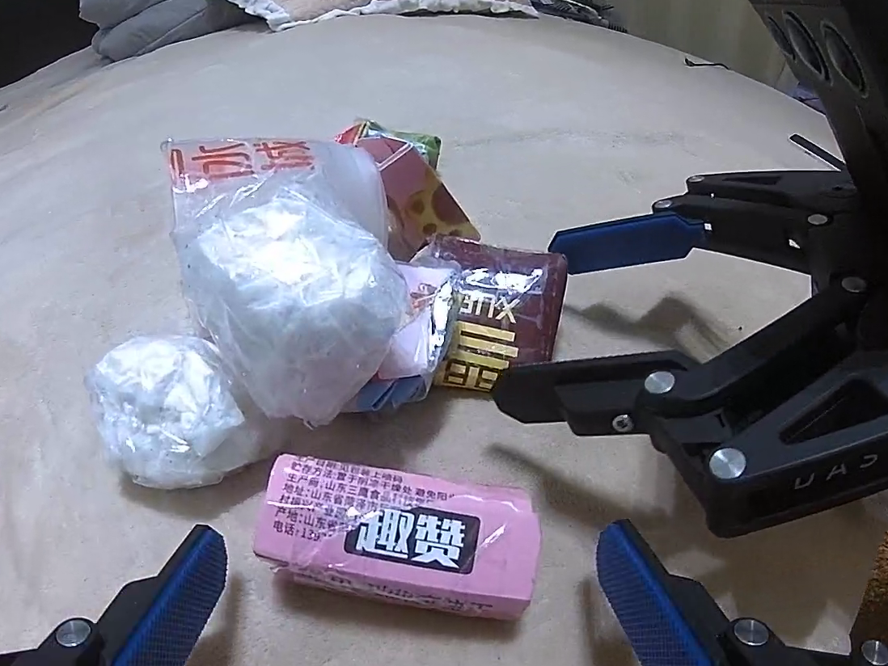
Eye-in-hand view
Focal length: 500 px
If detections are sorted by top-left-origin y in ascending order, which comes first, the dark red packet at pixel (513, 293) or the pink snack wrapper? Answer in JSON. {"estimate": "the dark red packet"}
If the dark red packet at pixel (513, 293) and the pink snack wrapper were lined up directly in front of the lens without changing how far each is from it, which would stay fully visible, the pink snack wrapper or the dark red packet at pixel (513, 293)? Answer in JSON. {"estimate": "the pink snack wrapper"}
